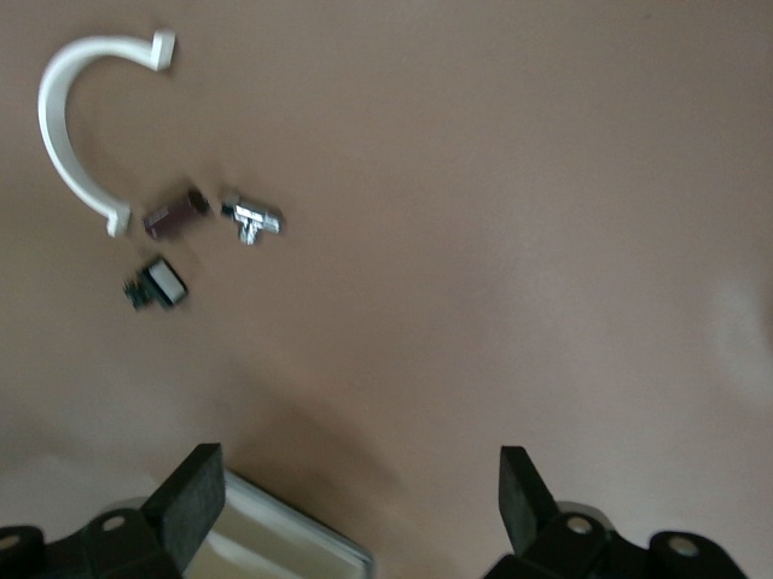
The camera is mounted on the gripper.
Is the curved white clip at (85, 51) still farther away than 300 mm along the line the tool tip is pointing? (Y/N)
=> N
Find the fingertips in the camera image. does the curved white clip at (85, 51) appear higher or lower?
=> In the camera image, the curved white clip at (85, 51) appears higher than the fingertips.
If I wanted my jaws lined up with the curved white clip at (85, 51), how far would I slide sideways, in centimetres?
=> For the curved white clip at (85, 51): 25.3 cm to the left.
